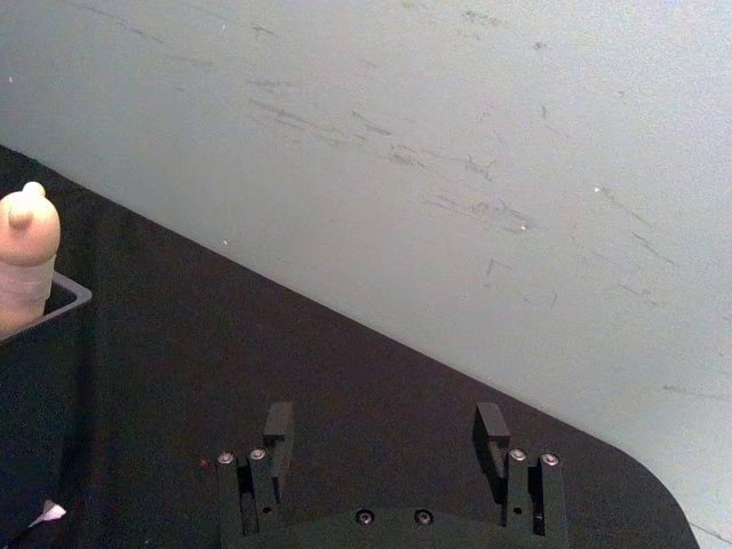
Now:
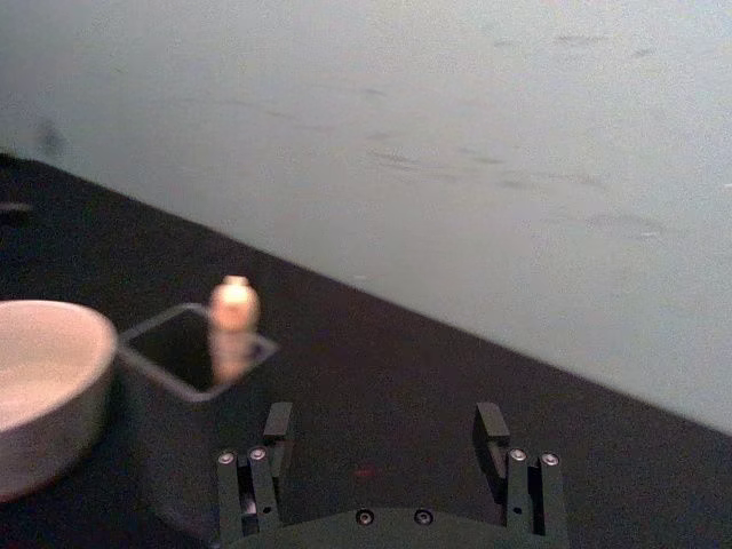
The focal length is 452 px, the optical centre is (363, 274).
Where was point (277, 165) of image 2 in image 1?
[135, 97]
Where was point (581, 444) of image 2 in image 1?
[441, 431]
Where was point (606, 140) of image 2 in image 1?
[497, 127]
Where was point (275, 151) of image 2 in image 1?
[133, 79]
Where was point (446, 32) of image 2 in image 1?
out of view
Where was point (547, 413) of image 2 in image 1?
[411, 399]
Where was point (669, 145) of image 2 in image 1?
[551, 143]
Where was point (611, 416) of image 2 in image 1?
[469, 404]
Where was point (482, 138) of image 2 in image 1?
[376, 105]
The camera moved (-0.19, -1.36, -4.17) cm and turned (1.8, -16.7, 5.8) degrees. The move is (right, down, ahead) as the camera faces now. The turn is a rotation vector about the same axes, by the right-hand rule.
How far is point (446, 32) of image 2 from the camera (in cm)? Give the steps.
Same point in image 1: out of view, so can't triangulate
Estimated depth ~ 39.2 cm
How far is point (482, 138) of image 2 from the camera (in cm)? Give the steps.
Same point in image 1: (376, 105)
Lens distortion: small
With the camera's turn undone = (376, 105) rotated by (-1.8, 16.7, -5.8) degrees = (494, 106)
Parallax in y = 106 - 138 = -32 px
Pixels from centre = 106 - 274 = -168 px
Depth = (focal length * move down - pixels from centre * move ahead) / parallax = (452 * (-1.36) - (-168) * (-4.17)) / (-32) = (-614.72 - 700.56) / (-32) = -1315.28 / (-32) = 41.1 cm
